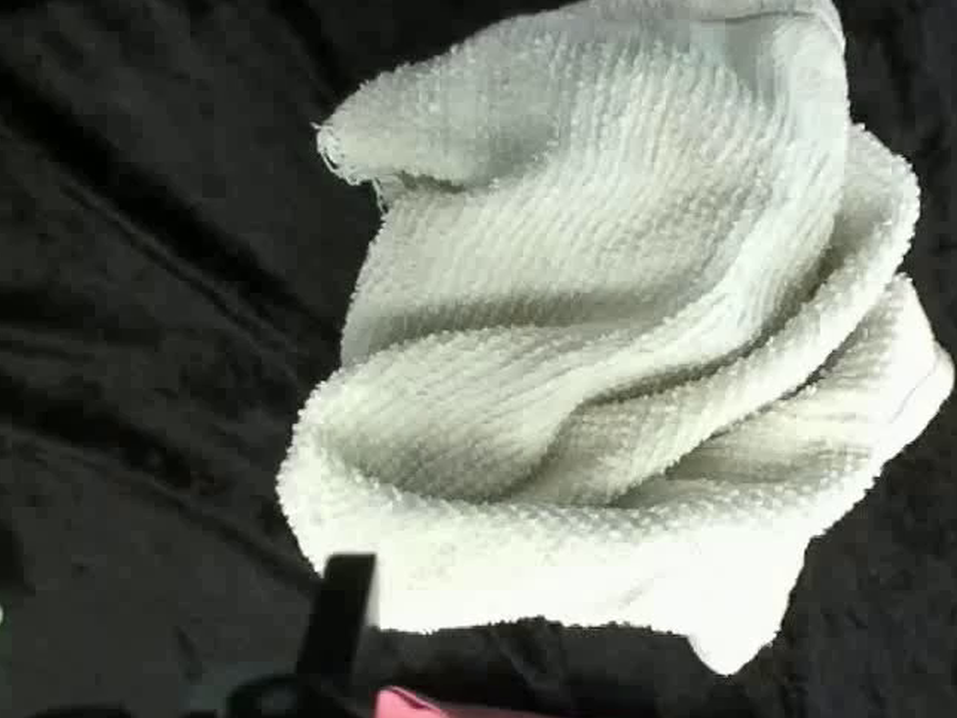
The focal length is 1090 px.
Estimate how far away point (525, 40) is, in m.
0.293
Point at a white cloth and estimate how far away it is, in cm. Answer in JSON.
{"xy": [645, 373], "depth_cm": 29.9}
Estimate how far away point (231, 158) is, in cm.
32.6
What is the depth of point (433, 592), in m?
0.303
